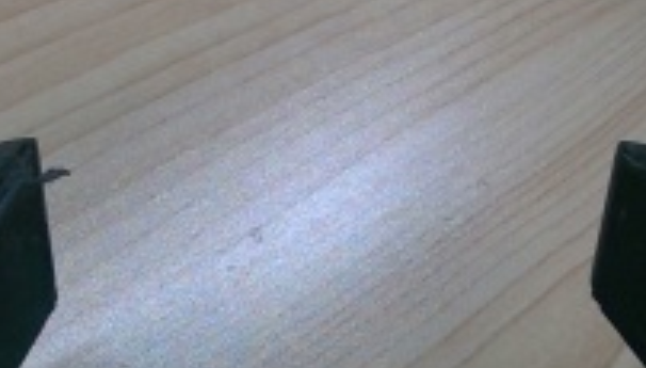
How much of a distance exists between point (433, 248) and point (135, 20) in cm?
8.9

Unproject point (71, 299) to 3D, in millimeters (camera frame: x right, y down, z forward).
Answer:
(-48, 22, 129)

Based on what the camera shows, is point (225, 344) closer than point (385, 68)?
Yes

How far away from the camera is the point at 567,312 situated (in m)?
0.153

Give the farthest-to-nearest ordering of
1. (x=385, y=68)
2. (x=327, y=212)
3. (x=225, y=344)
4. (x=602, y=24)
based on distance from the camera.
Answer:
(x=602, y=24) → (x=385, y=68) → (x=327, y=212) → (x=225, y=344)

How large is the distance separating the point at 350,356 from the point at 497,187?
57mm

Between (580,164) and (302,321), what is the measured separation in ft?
0.275

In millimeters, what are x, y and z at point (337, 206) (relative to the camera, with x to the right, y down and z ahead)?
(3, 5, 153)

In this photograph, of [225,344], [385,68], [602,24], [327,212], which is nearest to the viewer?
[225,344]

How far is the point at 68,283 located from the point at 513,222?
0.321 feet

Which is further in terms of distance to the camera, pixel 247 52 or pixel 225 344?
pixel 247 52

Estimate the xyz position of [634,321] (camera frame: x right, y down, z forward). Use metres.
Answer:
(0.043, 0.019, 0.098)

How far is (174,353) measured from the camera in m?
0.129

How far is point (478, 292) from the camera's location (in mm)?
150

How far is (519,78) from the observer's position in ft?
0.611

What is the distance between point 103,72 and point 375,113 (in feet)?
0.212

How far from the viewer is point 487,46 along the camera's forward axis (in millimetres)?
190

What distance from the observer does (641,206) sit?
0.311 ft

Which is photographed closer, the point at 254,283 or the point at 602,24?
the point at 254,283

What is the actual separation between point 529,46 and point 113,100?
0.368ft

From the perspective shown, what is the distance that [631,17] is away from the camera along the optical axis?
210 millimetres

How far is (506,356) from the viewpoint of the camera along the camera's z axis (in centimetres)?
14.4

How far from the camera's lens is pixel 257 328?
135 mm
